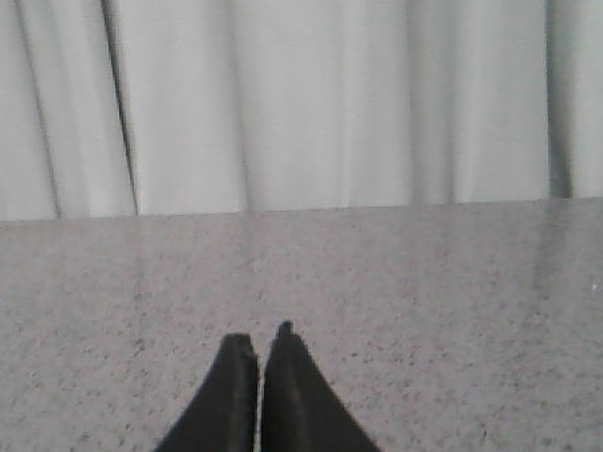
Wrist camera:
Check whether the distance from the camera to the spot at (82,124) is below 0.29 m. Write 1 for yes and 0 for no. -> 0
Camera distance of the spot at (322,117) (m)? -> Roughly 0.606 m
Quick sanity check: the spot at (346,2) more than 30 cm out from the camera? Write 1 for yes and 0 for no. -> 1
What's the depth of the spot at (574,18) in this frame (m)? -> Roughly 0.610 m
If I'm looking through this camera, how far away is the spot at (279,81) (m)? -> Roughly 0.605 m
